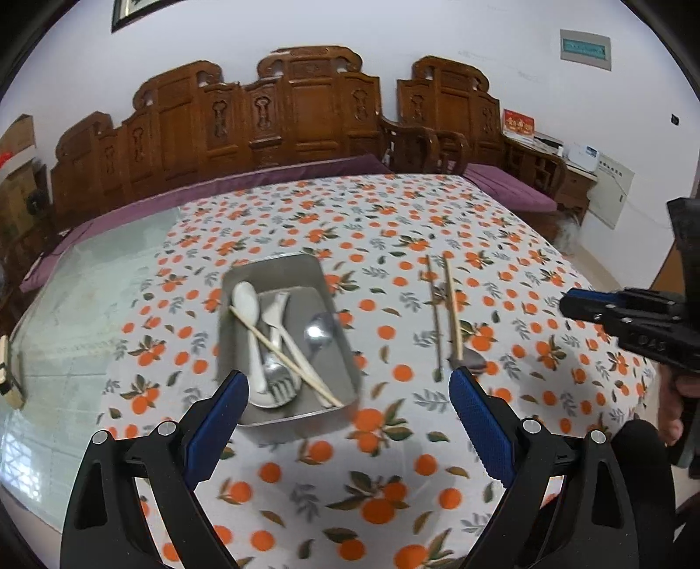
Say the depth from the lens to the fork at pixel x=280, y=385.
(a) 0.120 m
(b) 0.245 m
(b)
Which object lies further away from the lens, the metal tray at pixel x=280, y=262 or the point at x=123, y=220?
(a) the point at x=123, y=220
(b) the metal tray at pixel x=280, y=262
(a)
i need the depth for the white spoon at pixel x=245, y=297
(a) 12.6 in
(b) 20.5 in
(a)
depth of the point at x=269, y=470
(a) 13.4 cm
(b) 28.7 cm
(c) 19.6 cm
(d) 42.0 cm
(c)
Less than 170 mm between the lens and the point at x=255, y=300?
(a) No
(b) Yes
(a)
